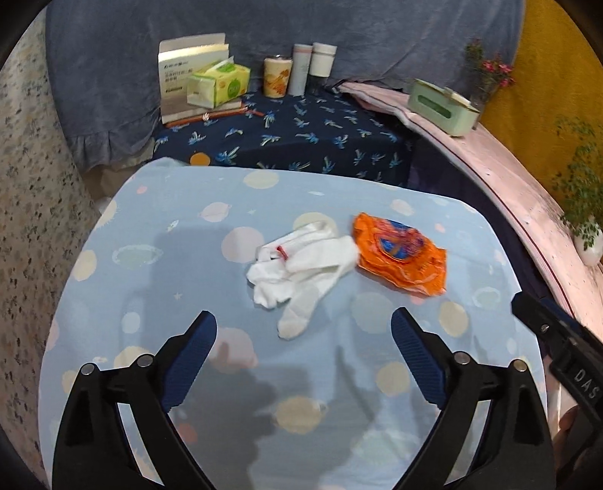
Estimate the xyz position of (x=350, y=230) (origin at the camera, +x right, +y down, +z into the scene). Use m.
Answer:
(0.058, -0.017, 0.273)

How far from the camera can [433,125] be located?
1.670ft

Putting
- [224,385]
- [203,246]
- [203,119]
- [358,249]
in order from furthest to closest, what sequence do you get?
[203,119]
[203,246]
[358,249]
[224,385]

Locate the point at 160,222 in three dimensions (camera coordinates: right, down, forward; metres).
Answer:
(-0.175, -0.028, 0.252)

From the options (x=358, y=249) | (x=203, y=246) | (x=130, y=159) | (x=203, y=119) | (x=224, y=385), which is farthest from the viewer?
(x=130, y=159)

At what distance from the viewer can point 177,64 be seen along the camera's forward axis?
0.427m

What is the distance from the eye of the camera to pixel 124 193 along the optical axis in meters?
0.280

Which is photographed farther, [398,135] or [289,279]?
[398,135]

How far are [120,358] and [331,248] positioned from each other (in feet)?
0.744

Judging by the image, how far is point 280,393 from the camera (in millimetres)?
158

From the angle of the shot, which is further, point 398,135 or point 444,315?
point 398,135

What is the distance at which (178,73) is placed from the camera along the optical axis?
451 millimetres

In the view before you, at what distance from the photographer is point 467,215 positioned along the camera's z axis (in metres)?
0.350

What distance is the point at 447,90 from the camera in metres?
0.426

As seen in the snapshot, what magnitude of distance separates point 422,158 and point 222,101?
0.611 meters

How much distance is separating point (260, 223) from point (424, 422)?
27.4 cm

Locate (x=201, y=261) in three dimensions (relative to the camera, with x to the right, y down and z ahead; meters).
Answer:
(-0.103, 0.018, 0.226)

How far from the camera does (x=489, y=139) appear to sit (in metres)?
0.727

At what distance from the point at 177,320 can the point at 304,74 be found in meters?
0.789

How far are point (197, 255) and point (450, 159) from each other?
57.5 centimetres

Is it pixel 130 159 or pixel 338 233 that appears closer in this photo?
pixel 338 233

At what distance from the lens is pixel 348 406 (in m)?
0.156

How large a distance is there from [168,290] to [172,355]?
155 millimetres
